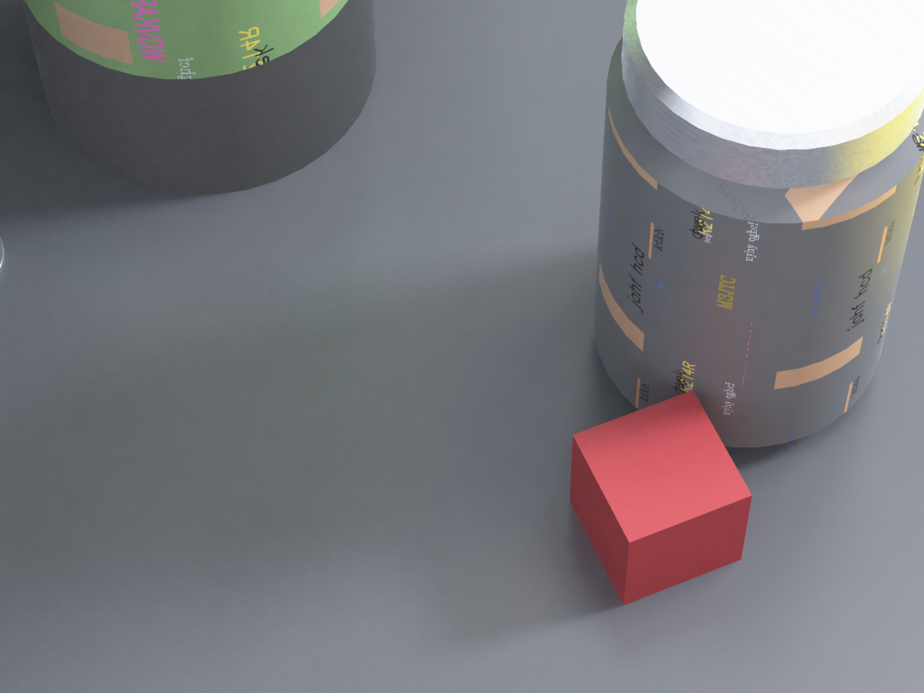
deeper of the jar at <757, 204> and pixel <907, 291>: pixel <907, 291>
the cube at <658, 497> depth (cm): 47.0
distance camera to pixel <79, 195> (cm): 54.3
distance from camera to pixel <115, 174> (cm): 54.5
